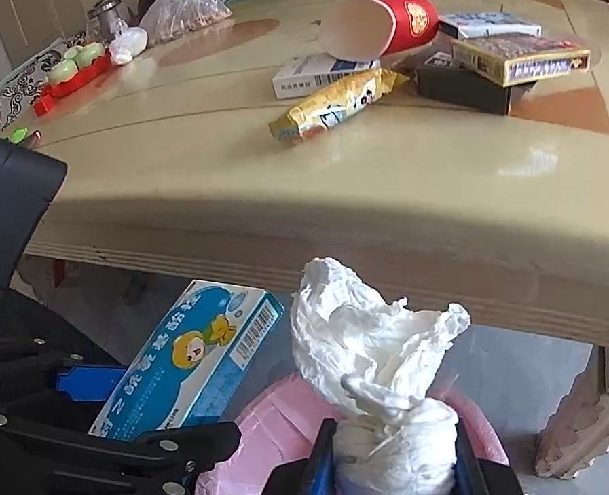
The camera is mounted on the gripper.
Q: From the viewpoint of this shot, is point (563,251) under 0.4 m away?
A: yes
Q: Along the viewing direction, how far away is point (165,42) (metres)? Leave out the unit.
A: 0.758
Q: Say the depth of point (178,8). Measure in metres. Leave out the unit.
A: 0.737
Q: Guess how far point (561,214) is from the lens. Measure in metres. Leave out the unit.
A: 0.187
